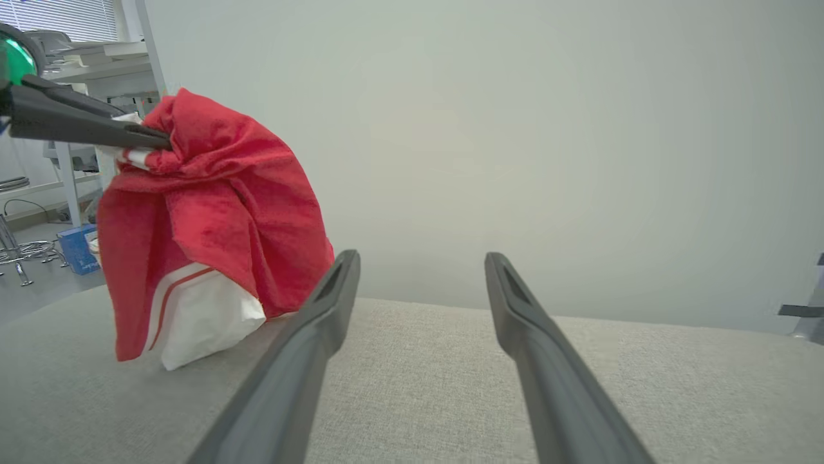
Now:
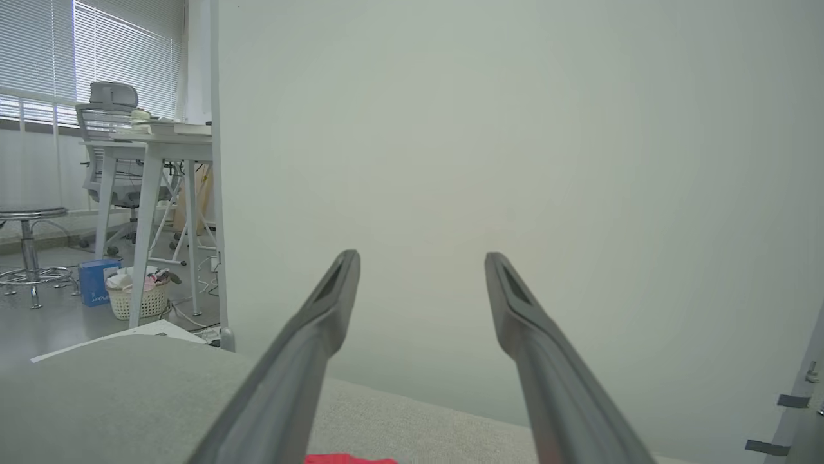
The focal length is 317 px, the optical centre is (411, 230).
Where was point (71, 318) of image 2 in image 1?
[66, 289]
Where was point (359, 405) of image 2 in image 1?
[367, 314]
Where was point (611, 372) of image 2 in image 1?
[636, 251]
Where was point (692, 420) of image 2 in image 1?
[723, 290]
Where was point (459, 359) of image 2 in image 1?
[469, 261]
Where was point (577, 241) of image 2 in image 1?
[598, 104]
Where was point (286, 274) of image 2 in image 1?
hidden
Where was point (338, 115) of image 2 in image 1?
out of view
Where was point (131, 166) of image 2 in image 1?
hidden
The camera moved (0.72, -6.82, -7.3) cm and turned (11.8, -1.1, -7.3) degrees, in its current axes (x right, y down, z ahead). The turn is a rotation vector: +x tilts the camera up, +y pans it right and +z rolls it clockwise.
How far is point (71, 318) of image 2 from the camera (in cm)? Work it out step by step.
Match in image 1: (66, 289)
Lens distortion: too large to triangulate
Estimated depth ≈ 136.1 cm
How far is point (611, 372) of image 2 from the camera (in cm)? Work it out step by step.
Match in image 1: (636, 251)
Lens distortion: small
With the camera's turn undone = (636, 251) rotated by (-11.8, 1.1, 7.3) degrees = (647, 350)
Shift in x = 647 − 611 = 36 px
Pixels from centre = 647 − 411 = 236 px
Depth = (focal length × move right − pixels from centre × move ahead) ÷ shift = (317 × 0.72 − 236 × (-7.3)) ÷ 36 = (228.24 − (-1722.8)) ÷ 36 = 1951.04 ÷ 36 = 54.2 cm
